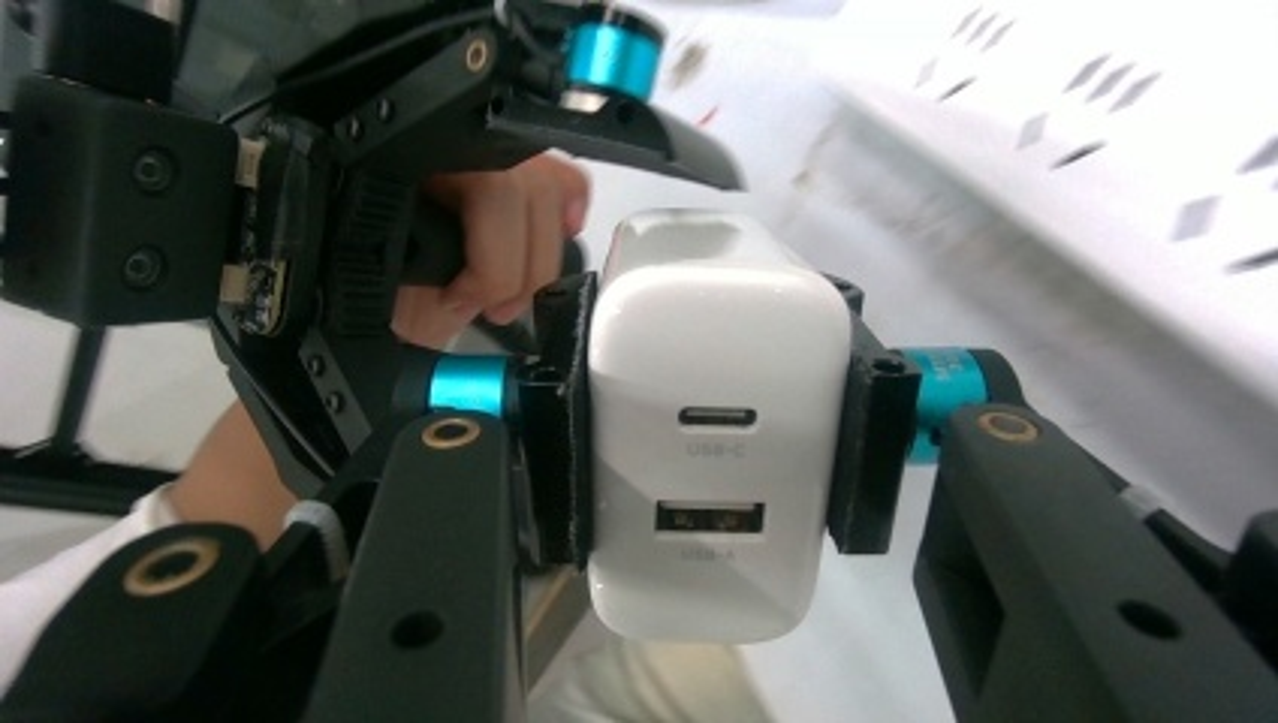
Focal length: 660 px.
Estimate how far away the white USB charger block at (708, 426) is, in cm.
8.9
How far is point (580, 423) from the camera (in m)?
0.086
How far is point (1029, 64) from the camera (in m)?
0.153
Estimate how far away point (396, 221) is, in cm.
15.9
